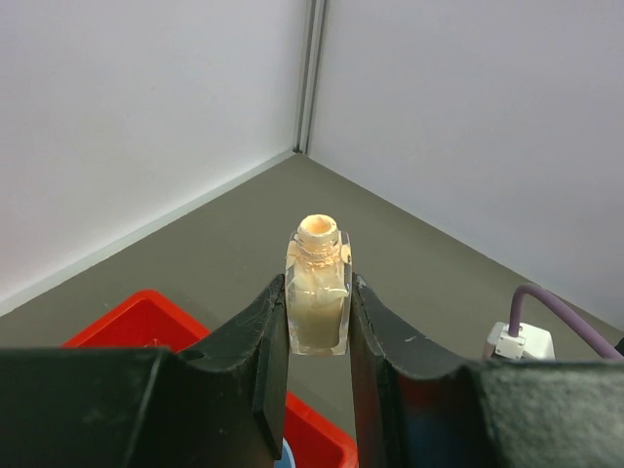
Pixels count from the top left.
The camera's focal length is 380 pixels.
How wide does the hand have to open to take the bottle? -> 20 millimeters.
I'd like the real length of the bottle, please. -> 47 millimeters.
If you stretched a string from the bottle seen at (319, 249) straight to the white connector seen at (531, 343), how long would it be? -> 266 millimeters.
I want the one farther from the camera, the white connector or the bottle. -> The white connector.
